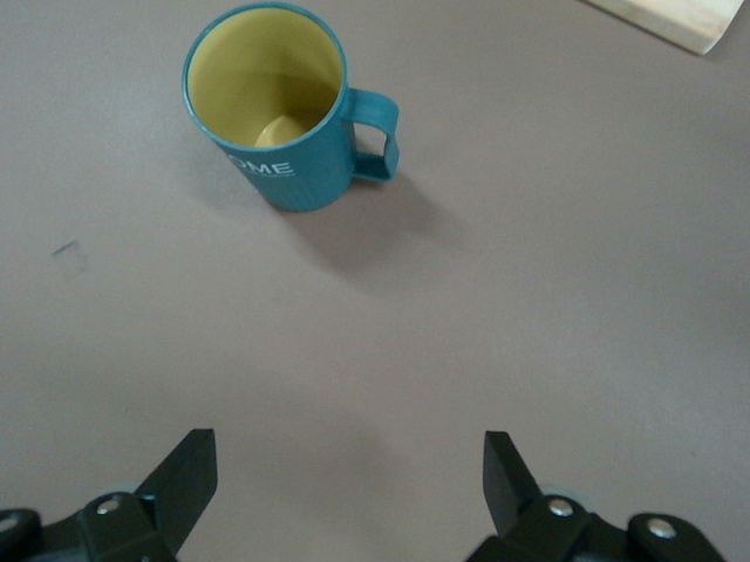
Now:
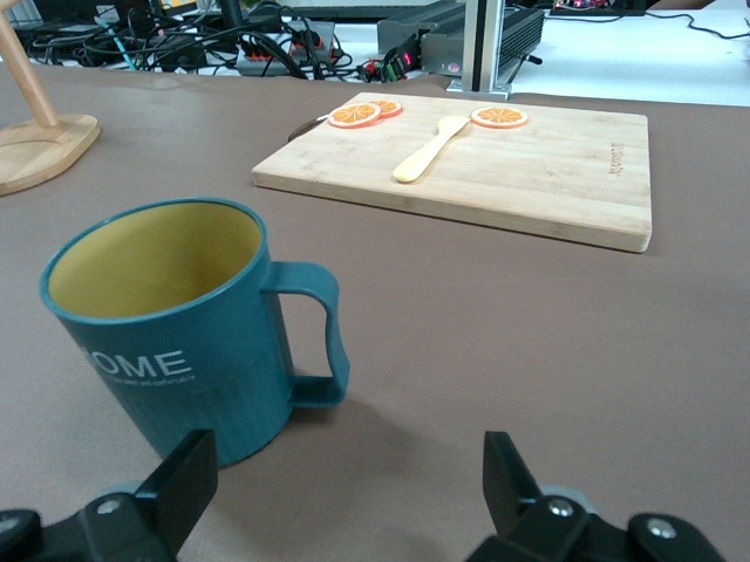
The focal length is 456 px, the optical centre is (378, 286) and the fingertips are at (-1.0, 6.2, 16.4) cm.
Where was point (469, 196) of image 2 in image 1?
out of view
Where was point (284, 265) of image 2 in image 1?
[358, 94]
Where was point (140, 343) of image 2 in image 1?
[262, 159]
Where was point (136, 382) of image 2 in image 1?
[257, 173]
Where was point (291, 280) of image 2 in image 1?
[363, 112]
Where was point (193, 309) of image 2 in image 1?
[296, 145]
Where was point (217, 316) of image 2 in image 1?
[311, 145]
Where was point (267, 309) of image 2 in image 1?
[344, 131]
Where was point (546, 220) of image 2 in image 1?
[622, 1]
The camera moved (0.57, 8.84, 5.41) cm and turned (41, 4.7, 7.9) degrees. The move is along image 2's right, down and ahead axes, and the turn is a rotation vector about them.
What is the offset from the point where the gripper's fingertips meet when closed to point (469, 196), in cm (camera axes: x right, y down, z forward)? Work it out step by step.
Same point in image 1: out of view, so can't triangulate
Depth ≈ 35.6 cm
Right of the camera = (x - centre x) · depth / focal length = (469 - 378) · 35.6 / 456 = 7.1 cm
Down from the camera = (y - centre y) · depth / focal length = (196 - 286) · 35.6 / 456 = -7.0 cm
Offset = (right, down, depth) - fingertips = (7.1, -7.0, 35.6) - (-1.0, 6.2, 16.4) = (8.1, -13.2, 19.2) cm
Would closing now pinch that exact spot? no
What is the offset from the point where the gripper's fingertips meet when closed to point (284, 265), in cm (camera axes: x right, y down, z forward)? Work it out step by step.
Same point in image 1: (358, 94)
Lens distortion: small
Without the rotation = (358, 94) rotated by (-41, -4.7, -7.9) degrees = (317, 442)
Shift in y = 442 - 265 = 177 px
Pixels from centre = 442 - 286 = 156 px
Depth = (focal length · move down - pixels from centre · move ahead) / shift = (456 · 8.84 - 156 · 5.41) / 177 = (4031.04 - 843.96) / 177 = 3187.08 / 177 = 18.0 cm
Right of the camera = (x - centre x) · depth / focal length = (284 - 378) · 18.0 / 456 = -3.7 cm
Down from the camera = (y - centre y) · depth / focal length = (265 - 286) · 18.0 / 456 = -0.8 cm
Offset = (right, down, depth) - fingertips = (-3.7, -0.8, 18.0) - (-1.0, 6.2, 16.4) = (-2.7, -7.0, 1.6) cm
Would closing now pinch that exact spot? no
